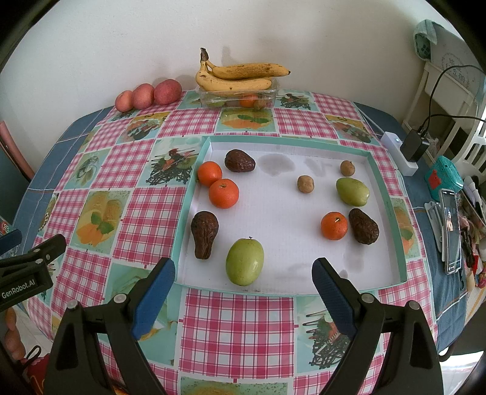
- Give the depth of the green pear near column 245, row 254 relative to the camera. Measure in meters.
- 0.179 m
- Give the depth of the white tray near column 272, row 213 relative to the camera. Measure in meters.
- 0.240 m
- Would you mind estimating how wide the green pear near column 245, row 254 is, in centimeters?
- 3.7 cm
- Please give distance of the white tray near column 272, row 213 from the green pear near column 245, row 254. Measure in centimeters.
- 8.1 cm
